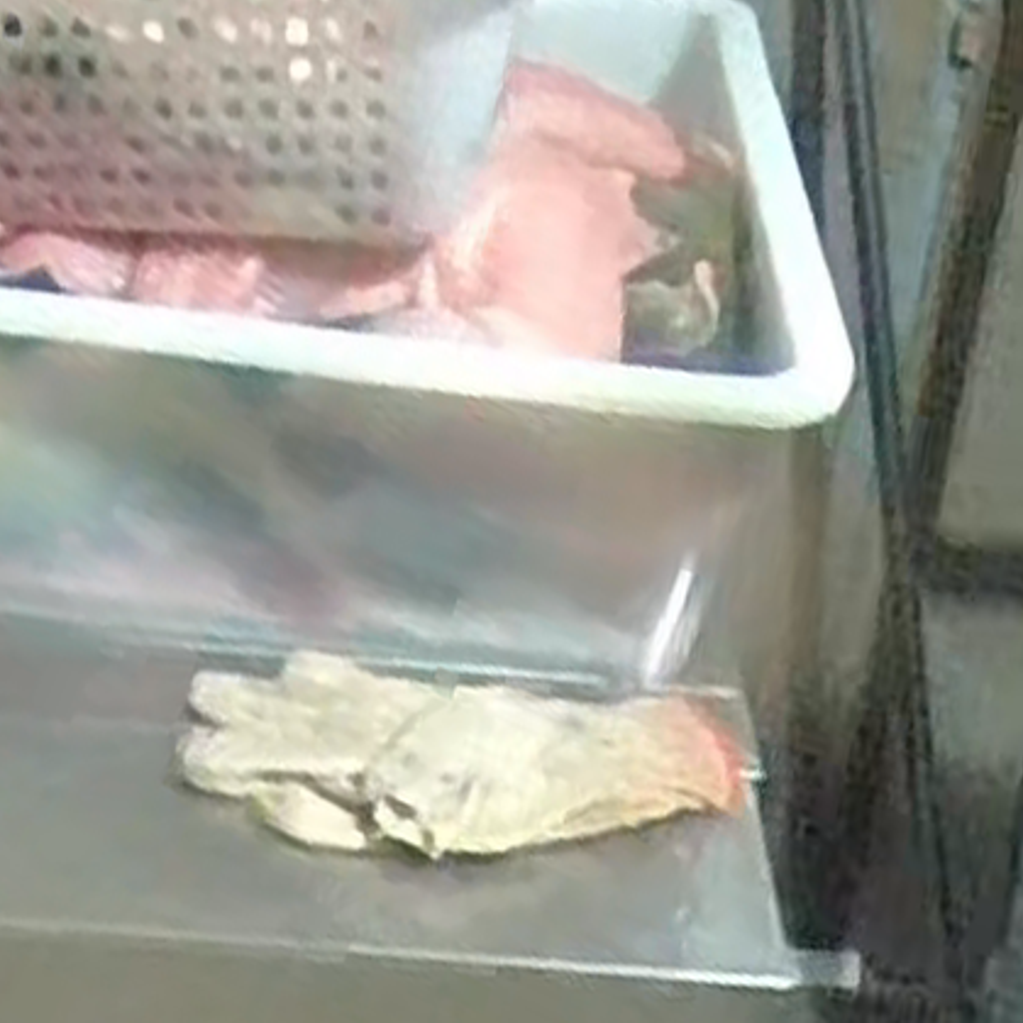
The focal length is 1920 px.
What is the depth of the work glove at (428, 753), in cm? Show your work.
Edges: (181, 735), (746, 803)
Actual span ≈ 20.0 cm
Apparent span = √((746 − 181)² + (803 − 735)²) = 569 px
Distance = focal length × actual span / apparent span = 1920 × 20.0 / 569 = 67.5 cm
